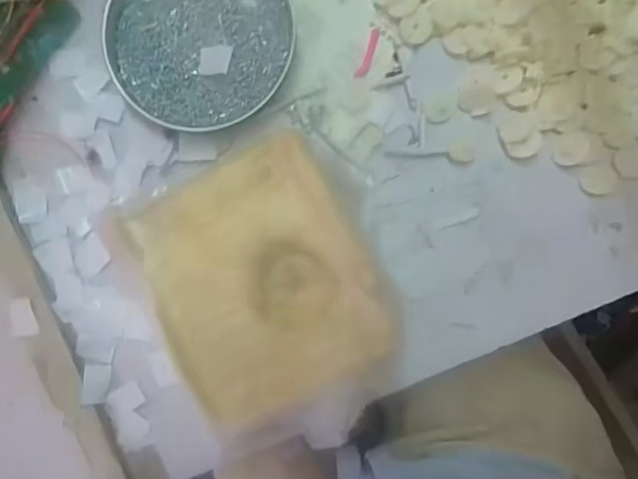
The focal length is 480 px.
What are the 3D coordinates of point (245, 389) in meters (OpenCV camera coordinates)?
(-0.053, 0.108, 0.334)

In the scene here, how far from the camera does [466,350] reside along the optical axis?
367mm

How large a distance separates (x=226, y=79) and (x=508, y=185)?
0.718 feet

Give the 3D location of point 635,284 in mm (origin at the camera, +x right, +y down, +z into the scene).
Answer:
(224, 34, 375)

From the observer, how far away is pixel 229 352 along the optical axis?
337mm

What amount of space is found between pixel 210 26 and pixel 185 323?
21.6cm

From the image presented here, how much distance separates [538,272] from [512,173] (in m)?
0.074

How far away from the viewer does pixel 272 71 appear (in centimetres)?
35.5

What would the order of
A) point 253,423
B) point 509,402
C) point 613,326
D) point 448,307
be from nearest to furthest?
point 253,423
point 448,307
point 509,402
point 613,326

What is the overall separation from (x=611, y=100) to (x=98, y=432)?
44.6cm

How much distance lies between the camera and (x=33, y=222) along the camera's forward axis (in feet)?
1.183

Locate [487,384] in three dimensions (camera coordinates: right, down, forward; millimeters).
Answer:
(144, 128, 432)

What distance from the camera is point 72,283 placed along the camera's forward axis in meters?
0.356

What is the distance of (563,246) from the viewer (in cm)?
37.3

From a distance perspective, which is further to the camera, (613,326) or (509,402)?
(613,326)

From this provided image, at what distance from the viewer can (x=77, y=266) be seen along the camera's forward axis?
35.8cm

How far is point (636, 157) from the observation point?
1.235ft

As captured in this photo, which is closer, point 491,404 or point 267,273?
point 267,273

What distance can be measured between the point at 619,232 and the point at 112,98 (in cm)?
38.8

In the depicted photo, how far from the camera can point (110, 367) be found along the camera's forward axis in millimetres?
357

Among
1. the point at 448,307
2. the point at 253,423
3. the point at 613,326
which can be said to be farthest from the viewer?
the point at 613,326

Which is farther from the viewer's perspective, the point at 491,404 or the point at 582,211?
the point at 491,404

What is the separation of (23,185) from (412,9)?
321 mm
